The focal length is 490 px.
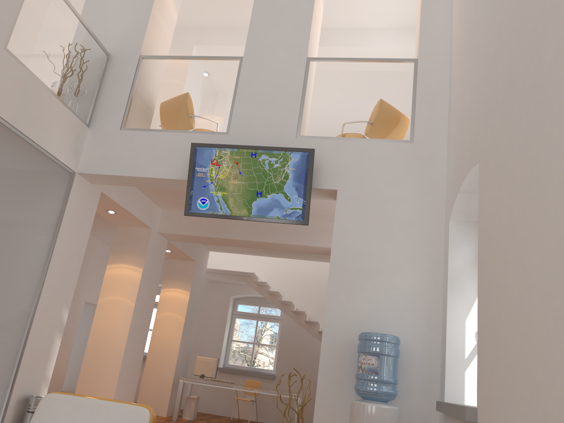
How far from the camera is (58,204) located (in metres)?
5.64

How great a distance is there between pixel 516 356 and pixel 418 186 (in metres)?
3.08

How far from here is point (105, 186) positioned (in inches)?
257

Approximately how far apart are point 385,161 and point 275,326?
352 inches

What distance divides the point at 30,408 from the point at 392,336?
3.99m

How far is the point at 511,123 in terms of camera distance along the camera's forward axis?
263 centimetres

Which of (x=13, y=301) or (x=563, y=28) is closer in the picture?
(x=563, y=28)

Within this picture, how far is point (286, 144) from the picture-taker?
556cm

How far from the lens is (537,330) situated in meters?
1.98

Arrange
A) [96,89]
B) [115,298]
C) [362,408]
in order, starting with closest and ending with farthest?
[362,408], [96,89], [115,298]

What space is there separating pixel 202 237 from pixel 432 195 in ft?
13.8

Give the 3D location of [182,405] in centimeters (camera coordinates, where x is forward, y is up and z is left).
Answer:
(1100, -436, 224)

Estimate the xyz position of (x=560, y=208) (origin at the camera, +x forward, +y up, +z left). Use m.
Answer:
(1.82, 0.01, -1.04)

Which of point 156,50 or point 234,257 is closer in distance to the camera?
point 156,50

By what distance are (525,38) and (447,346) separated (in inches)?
109

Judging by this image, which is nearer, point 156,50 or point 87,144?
point 87,144

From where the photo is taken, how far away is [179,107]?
6000mm

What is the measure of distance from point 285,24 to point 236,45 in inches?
120

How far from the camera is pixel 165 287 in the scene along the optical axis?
393 inches

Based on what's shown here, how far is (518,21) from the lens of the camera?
105 inches

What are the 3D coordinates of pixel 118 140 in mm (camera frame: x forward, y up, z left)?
(5956, 870, 1991)

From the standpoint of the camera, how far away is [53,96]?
538 cm

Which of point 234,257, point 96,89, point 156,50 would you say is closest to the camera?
point 96,89
